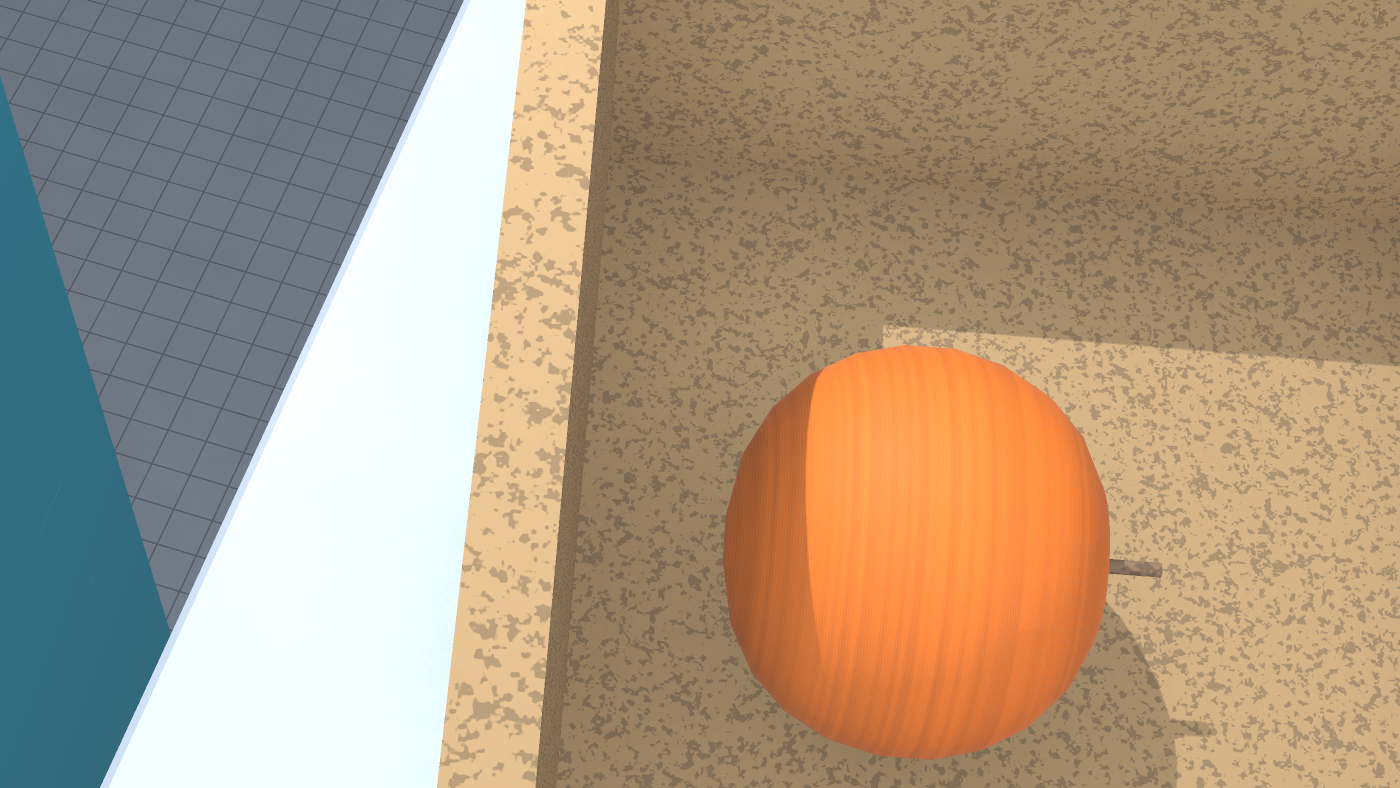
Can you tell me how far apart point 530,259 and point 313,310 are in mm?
1158

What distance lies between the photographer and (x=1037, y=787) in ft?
1.30

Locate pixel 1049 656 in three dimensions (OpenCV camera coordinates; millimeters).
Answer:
(55, 41, 355)

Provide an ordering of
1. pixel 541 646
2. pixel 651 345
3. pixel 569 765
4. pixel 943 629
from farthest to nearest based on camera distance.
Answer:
pixel 651 345, pixel 569 765, pixel 943 629, pixel 541 646

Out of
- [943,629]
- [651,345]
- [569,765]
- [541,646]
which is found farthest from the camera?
[651,345]

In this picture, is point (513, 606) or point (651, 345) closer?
point (513, 606)

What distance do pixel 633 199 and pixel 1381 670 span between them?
0.17m

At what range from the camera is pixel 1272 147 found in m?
0.45

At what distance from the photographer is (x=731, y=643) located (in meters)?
0.41

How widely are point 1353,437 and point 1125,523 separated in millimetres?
51

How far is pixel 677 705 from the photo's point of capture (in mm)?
400

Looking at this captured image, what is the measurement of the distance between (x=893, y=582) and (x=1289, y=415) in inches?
5.11

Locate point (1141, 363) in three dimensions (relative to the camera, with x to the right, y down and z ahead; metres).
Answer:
(0.087, -0.006, 0.444)

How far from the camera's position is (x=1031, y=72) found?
1.408 ft

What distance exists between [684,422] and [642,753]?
0.222ft

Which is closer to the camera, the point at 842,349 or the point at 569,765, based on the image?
the point at 569,765

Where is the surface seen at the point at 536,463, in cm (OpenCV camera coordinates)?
(-1.7, 0.7, 23.2)

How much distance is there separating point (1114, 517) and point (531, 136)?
0.20 metres

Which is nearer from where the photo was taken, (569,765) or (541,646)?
(541,646)

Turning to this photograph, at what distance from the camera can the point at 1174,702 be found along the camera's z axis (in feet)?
1.34

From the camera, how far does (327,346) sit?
1.430 ft

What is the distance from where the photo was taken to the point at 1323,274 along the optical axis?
45.8 cm

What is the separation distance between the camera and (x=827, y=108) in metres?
0.44
